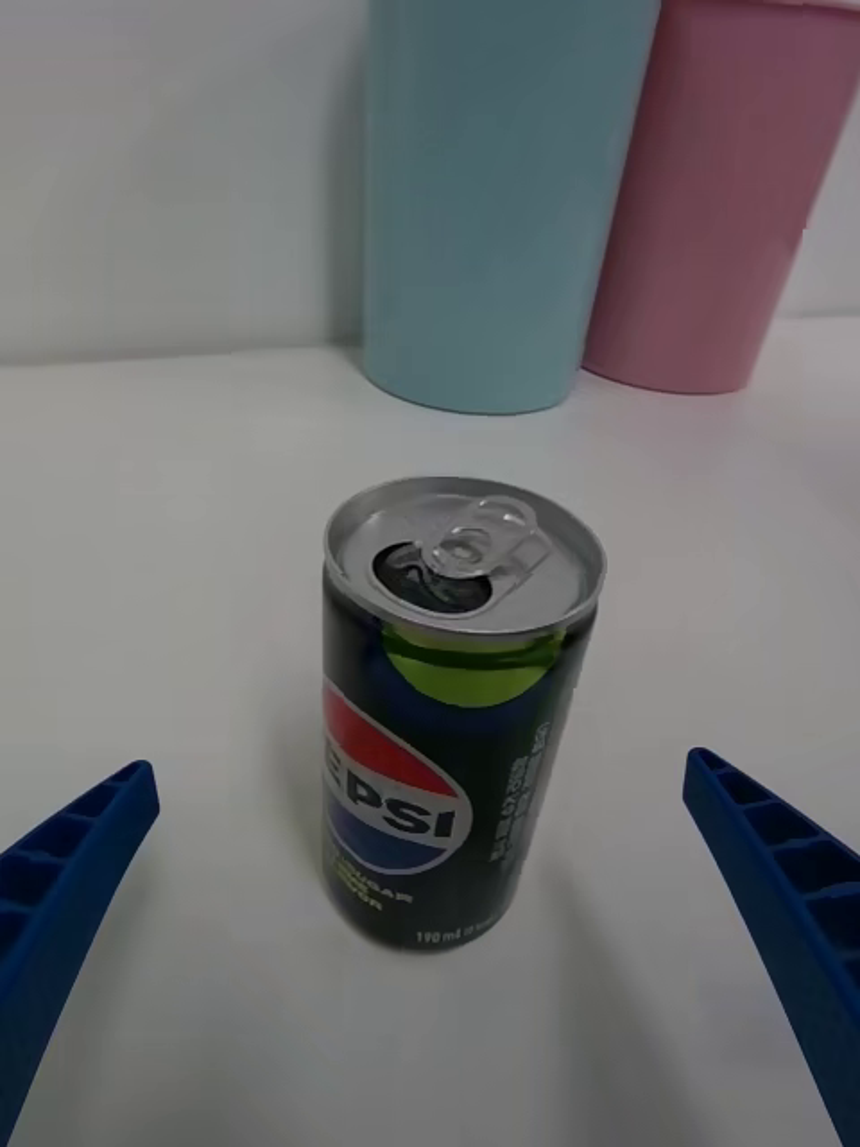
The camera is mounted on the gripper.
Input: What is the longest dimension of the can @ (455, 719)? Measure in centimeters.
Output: ~11.0 centimeters
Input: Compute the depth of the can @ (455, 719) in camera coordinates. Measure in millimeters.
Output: ~122 millimeters
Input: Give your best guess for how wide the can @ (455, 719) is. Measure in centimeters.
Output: ~4.8 centimeters
